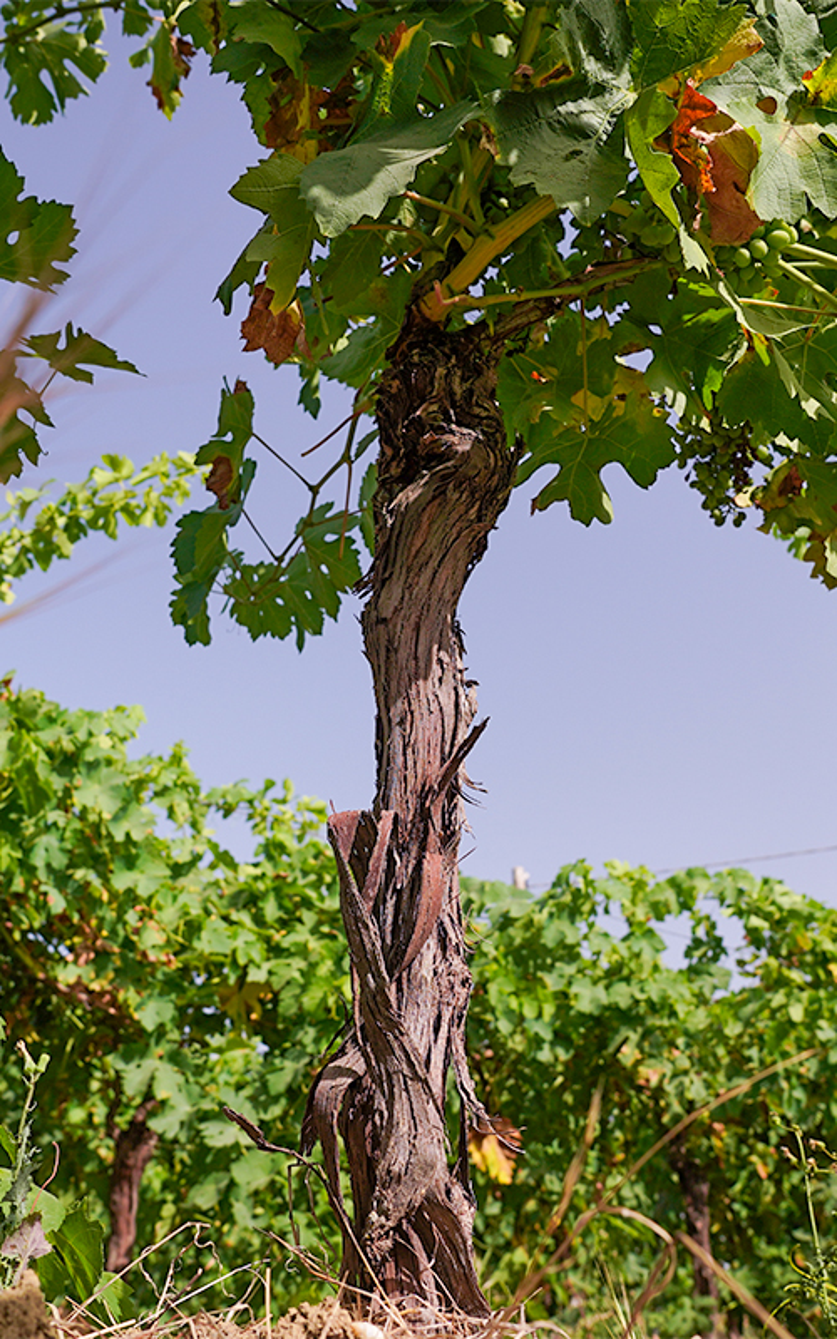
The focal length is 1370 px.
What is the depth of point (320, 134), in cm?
89.1
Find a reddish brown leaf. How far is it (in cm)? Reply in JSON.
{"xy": [715, 166], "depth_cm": 76.4}
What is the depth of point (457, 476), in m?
0.863
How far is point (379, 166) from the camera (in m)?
0.756
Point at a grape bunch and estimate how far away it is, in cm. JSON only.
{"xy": [718, 464], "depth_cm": 112.9}
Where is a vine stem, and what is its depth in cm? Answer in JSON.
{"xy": [486, 253], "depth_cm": 86.3}
